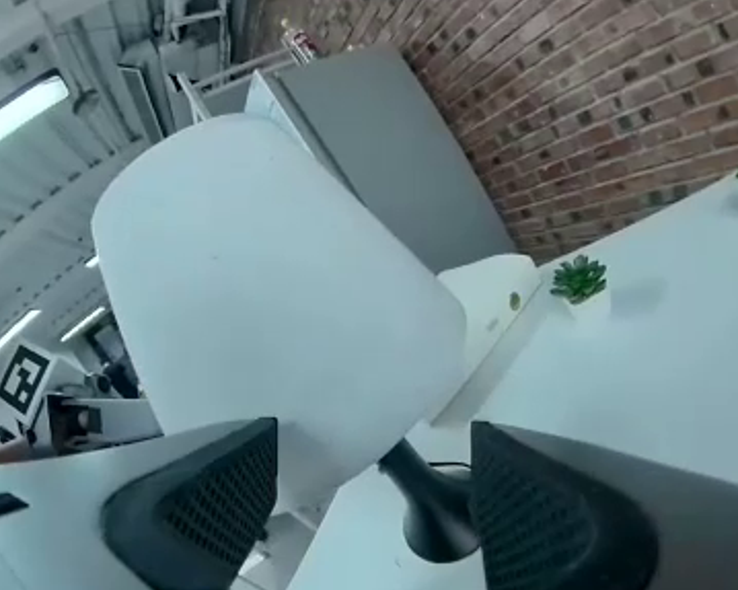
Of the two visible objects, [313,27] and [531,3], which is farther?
[313,27]

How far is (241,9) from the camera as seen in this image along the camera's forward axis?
1.486 meters

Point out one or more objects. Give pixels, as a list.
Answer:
- white shade [257,284]

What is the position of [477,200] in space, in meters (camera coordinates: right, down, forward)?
(0.405, -0.347, 1.087)

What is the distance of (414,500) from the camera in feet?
0.828

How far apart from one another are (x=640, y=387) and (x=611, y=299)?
16.7cm

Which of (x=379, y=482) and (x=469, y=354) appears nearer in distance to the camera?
(x=379, y=482)

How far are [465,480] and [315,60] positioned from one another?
1087mm

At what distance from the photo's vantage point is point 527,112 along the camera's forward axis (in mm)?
844

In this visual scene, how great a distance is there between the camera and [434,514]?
0.249 m

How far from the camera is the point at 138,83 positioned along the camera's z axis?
1.598 m

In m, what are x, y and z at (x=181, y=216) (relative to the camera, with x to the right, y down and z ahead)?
(-0.082, -0.033, 0.121)

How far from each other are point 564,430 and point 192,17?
7.867 feet

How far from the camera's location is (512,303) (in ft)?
1.549

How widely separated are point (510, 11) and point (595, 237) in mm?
782

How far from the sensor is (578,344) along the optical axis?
0.356 m

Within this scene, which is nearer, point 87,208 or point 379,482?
point 379,482

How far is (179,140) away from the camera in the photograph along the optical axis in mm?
124
